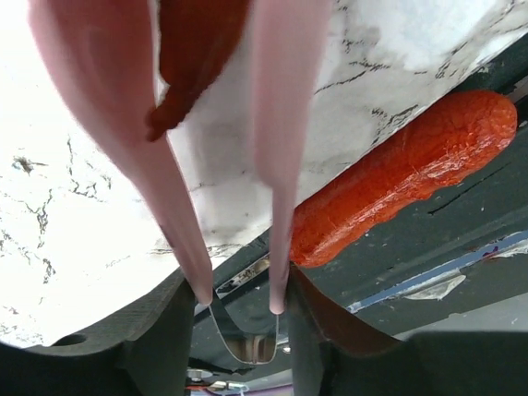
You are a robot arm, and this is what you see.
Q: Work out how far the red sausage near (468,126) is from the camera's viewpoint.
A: 9.8 cm
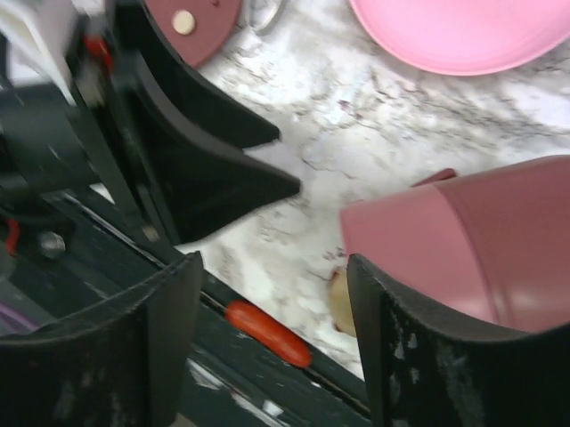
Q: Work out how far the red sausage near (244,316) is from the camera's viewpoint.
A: 34.6 cm
